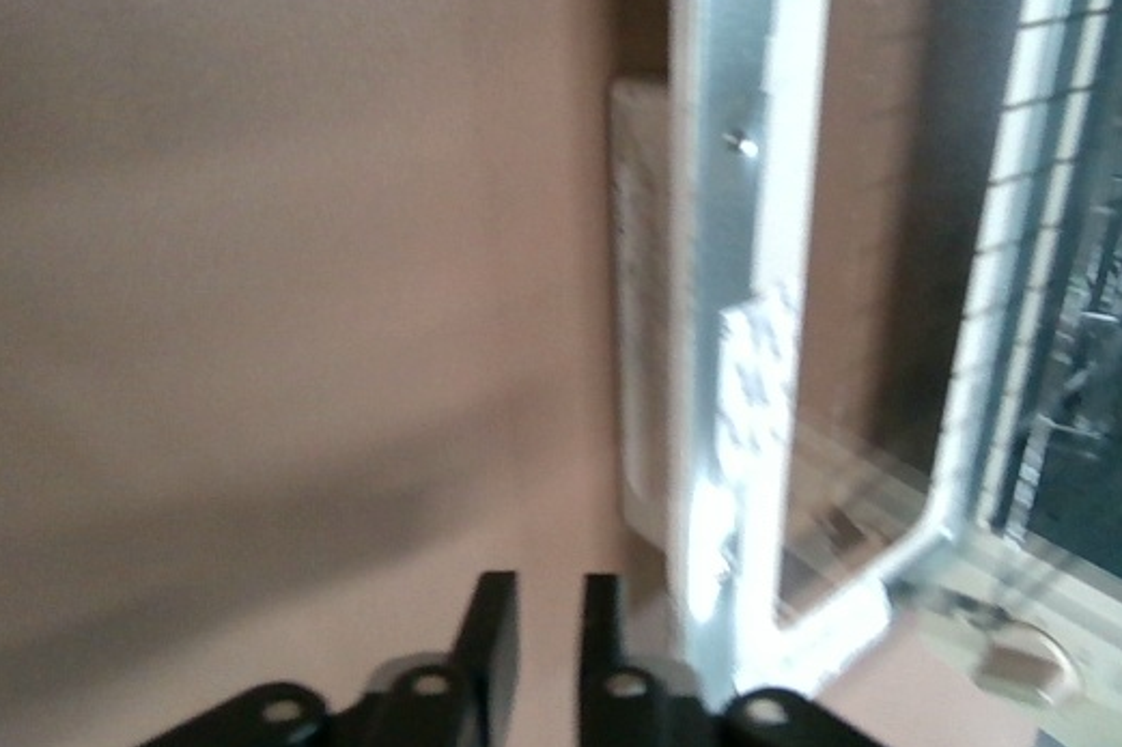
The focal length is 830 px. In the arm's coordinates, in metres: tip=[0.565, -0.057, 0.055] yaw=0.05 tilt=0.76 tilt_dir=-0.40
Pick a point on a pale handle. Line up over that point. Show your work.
Pale handle: pixel (640, 300)
Spot straight below the gripper: (413, 471)
Gap right in the picture ≈ 0.065 m
Gap up in the picture ≈ 0.027 m
Picture right, in the arm's axes = (cos(yaw), sin(yaw)) = (cos(0.05), sin(0.05)) = (0.999, 0.050)
Picture up, in the arm's axes = (-sin(yaw), cos(yaw)) = (-0.050, 0.999)
Move = gap right × picture right + gap up × picture up = 0.065 × (0.999, 0.050) + 0.027 × (-0.050, 0.999) = (0.064, 0.030) m
Goal = tip + move = (0.565, -0.057) + (0.064, 0.030) = (0.629, -0.027) m
Distance to move = √(0.064² + 0.030²) = 0.071 m
Lined up before moving (within 0.02 m)? 0.071 ≥ 0.02, so no
